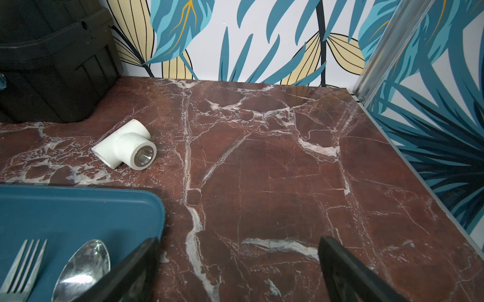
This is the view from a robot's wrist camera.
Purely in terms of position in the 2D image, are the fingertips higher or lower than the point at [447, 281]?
In the 2D image, the fingertips appear higher than the point at [447, 281].

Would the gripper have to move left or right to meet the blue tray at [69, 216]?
Left, no doubt.

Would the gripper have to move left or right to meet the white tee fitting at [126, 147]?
Left, no doubt.

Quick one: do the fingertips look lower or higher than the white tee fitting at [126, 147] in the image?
In the image, the fingertips appear lower than the white tee fitting at [126, 147].

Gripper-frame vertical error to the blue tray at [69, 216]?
Go 5.1 centimeters down.

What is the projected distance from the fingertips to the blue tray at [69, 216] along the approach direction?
6.6 centimeters from the fingertips.

